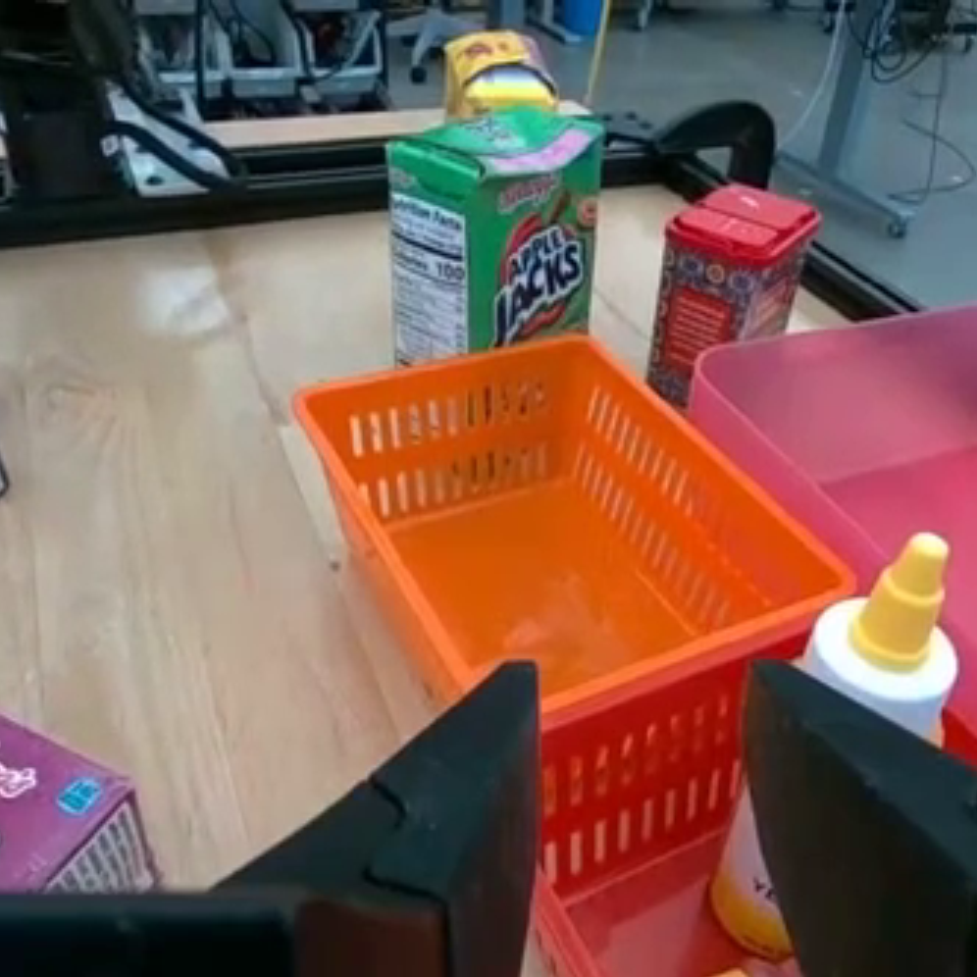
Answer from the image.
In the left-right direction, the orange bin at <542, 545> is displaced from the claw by 0.012 m to the left.
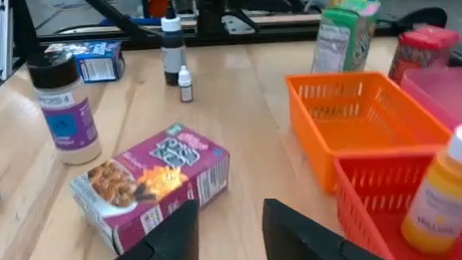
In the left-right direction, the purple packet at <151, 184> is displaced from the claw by 0.047 m to the left.
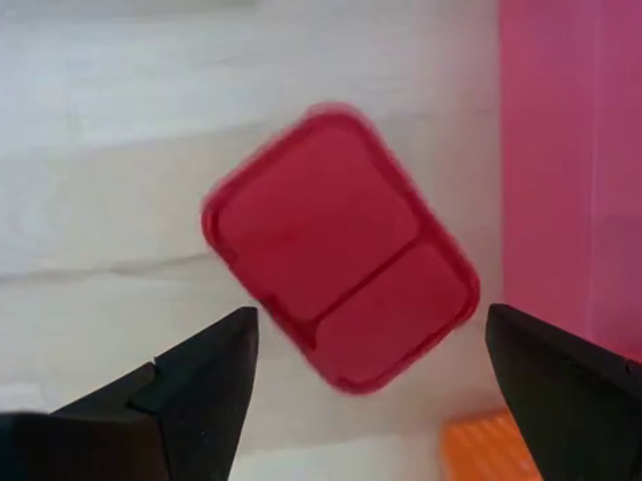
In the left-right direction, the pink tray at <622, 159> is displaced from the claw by 0.116 m to the right.
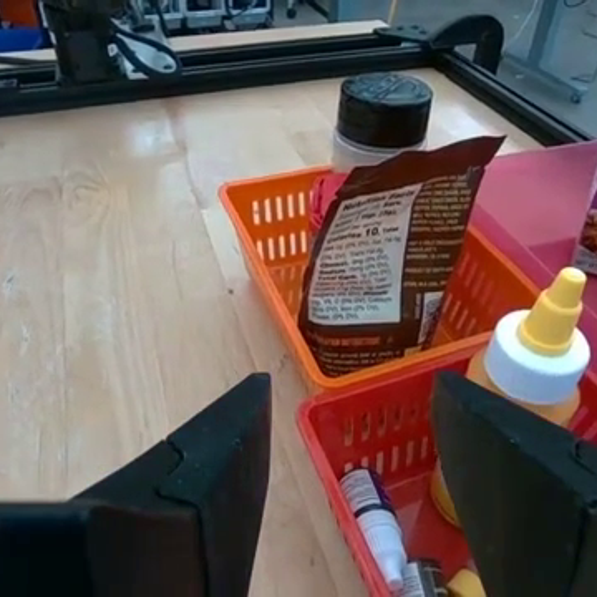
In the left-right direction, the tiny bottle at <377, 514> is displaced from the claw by 0.018 m to the right.
